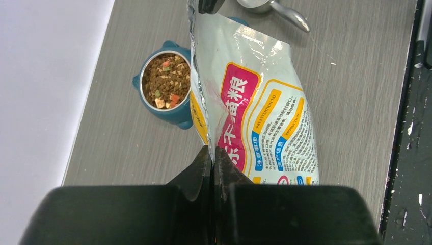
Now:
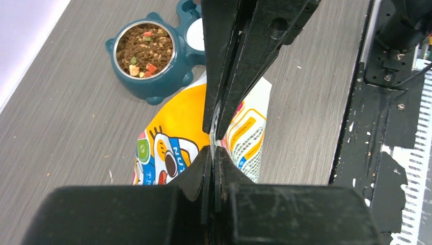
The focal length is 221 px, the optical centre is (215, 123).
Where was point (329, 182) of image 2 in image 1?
[385, 200]
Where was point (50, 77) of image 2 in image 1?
[100, 114]
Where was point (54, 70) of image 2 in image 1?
[101, 107]
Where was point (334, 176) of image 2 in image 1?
[392, 192]
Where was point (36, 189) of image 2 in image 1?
hidden
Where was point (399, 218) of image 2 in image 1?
out of view
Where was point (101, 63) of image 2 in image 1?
[136, 94]
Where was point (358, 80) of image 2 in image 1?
[417, 66]
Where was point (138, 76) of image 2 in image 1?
[165, 107]
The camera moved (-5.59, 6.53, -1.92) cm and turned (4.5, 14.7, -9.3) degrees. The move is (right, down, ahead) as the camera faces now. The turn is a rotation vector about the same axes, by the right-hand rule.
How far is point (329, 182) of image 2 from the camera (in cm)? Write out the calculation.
Match in image 1: (385, 200)
Lens distortion: small
Without the rotation = (385, 200) rotated by (-4.5, -14.7, 9.3) degrees = (299, 228)
Parallax in y = 228 - 182 = 46 px
Pixels from centre = 228 - 123 = 105 px
Depth = (focal length · move down - pixels from centre · move ahead) / parallax = (221 · 6.53 - 105 · (-1.92)) / 46 = (1443.13 - (-201.6)) / 46 = 1644.73 / 46 = 35.8 cm
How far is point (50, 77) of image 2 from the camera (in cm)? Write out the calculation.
Match in image 1: (100, 114)
Lens distortion: small
Without the rotation = (100, 114) rotated by (-4.5, -14.7, 9.3) degrees = (18, 104)
Parallax in x = 18 - 50 = -32 px
Pixels from centre = 18 - 215 = -197 px
Depth = (focal length · move right - pixels from centre · move ahead) / parallax = (221 · (-5.59) - (-197) · (-1.92)) / (-32) = (-1235.39 - 378.24) / (-32) = -1613.63 / (-32) = 50.4 cm
